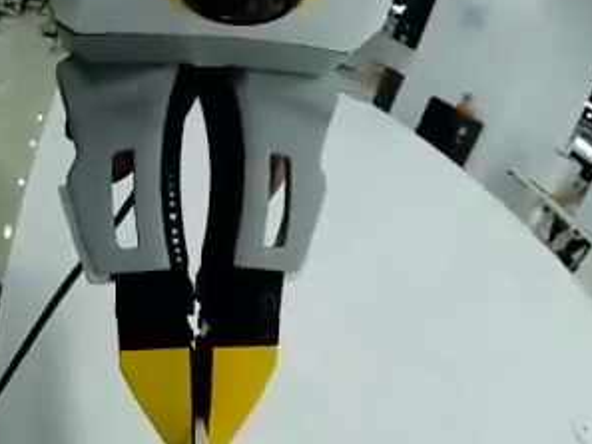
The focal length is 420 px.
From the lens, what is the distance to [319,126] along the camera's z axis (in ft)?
0.420

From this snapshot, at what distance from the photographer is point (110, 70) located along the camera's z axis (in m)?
0.106

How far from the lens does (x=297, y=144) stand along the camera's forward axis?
0.127 meters

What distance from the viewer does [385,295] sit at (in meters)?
0.444

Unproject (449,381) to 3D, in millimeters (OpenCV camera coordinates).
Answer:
(154, 144, 368)

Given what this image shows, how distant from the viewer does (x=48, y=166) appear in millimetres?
395

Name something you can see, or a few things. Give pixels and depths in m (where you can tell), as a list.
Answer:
- white worktop (461, 435): 0.312 m
- dark cable (22, 353)

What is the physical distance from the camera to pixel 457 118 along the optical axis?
242.9 centimetres

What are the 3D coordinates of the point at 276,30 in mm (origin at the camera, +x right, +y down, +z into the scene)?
(-3, -46, 95)

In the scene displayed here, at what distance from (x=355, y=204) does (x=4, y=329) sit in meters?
0.511

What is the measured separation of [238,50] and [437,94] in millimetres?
2955

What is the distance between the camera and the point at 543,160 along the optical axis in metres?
2.248

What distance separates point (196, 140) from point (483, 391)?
0.499 meters

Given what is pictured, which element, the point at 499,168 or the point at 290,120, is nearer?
the point at 290,120

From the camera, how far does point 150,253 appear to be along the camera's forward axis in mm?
117

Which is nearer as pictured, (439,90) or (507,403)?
(507,403)

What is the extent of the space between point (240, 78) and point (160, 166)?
0.115 ft

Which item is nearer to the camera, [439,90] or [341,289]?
[341,289]
